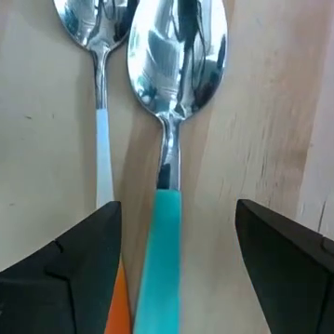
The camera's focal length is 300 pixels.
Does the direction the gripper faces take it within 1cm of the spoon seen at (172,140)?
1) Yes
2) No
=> 2)
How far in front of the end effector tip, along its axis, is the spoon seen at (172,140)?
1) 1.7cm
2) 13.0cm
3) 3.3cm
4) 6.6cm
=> 1)
